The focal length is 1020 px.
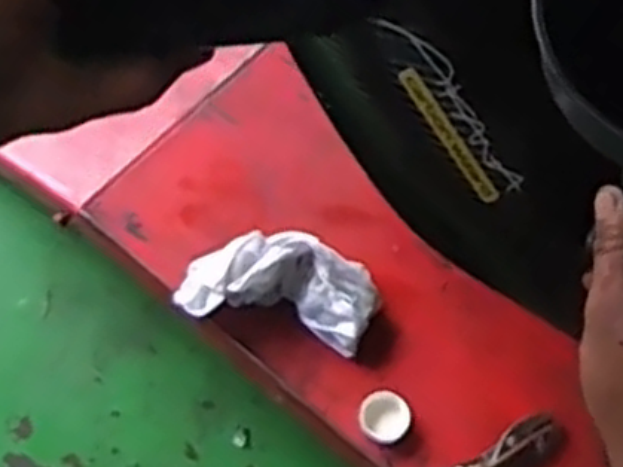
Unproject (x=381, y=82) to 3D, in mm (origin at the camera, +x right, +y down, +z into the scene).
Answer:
(35, -75, 508)

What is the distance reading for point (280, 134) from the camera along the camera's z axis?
96.0 cm

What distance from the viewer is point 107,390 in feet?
3.218

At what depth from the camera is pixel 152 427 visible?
97.2cm

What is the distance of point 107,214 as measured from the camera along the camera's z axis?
0.906 metres

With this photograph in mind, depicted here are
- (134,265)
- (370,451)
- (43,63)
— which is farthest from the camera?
(134,265)

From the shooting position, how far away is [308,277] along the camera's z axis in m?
0.850

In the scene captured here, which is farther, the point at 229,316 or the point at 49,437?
the point at 49,437

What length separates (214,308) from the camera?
0.835 metres

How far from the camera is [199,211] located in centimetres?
91.8

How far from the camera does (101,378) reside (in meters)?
0.983

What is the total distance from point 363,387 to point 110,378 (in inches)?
10.88

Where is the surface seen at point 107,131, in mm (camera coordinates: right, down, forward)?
(-186, -93, 938)

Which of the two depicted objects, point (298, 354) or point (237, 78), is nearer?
point (298, 354)

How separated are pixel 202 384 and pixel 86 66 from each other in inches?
27.20

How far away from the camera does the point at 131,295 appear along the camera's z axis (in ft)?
3.368

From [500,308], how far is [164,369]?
1.095 feet

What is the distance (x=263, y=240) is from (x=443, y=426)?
213 mm

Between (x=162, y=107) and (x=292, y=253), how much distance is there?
21.5 centimetres

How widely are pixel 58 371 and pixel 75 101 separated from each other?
2.281 feet

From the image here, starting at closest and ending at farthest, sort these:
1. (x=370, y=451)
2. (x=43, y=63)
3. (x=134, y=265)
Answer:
(x=43, y=63) → (x=370, y=451) → (x=134, y=265)

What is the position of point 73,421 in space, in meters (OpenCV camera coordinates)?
(-0.224, 0.178, 0.967)

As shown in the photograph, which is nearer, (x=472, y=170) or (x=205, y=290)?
(x=472, y=170)
